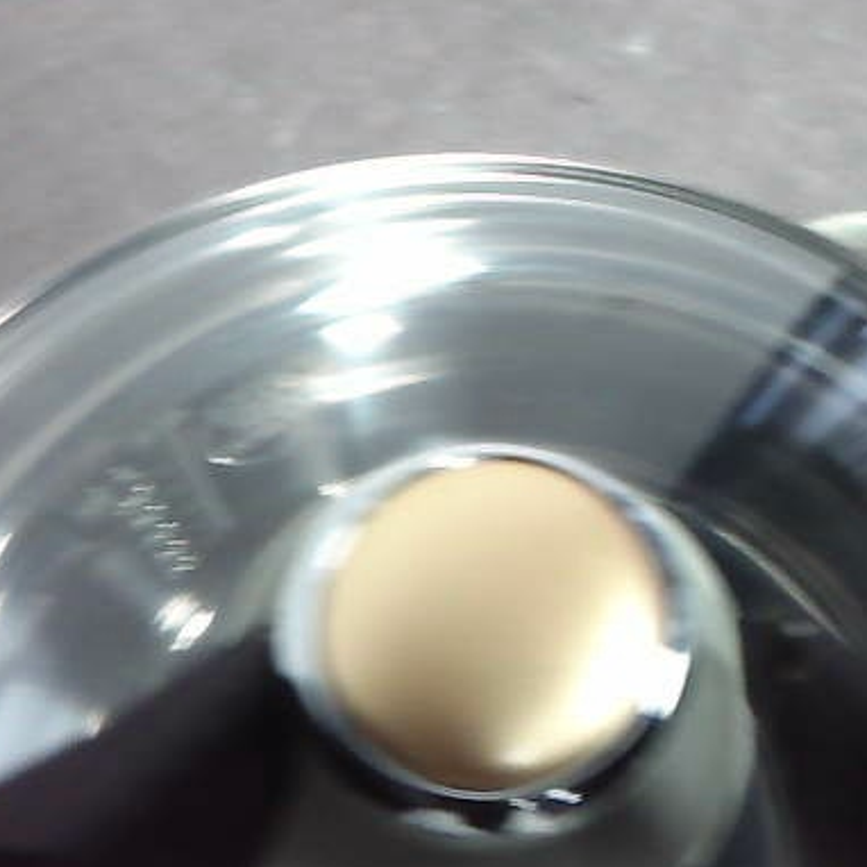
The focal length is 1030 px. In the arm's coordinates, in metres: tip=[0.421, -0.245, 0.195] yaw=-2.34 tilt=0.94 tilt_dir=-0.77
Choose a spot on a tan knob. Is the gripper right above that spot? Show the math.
Tan knob: at (495, 600)
Where the gripper would land: (533, 634)
Error right in the picture: about -0.004 m
Error up in the picture: about -0.001 m
Picture right, in the arm's axes = (cos(yaw), sin(yaw)) = (cos(-2.34), sin(-2.34)) = (-0.696, -0.718)
Picture up, in the arm's axes = (-sin(yaw), cos(yaw)) = (0.718, -0.696)
Move = error right * picture right + error up * picture up = -0.004 * (-0.696, -0.718) + (-0.001) * (0.718, -0.696) = (0.002, 0.004) m
Target = tip + move = (0.421, -0.245) + (0.002, 0.004) = (0.423, -0.241) m
Length of the move = sqrt(0.002^2 + 0.004^2) = 0.004 m
Lined up (within 0.02 m)? 0.004 < 0.02, so yes
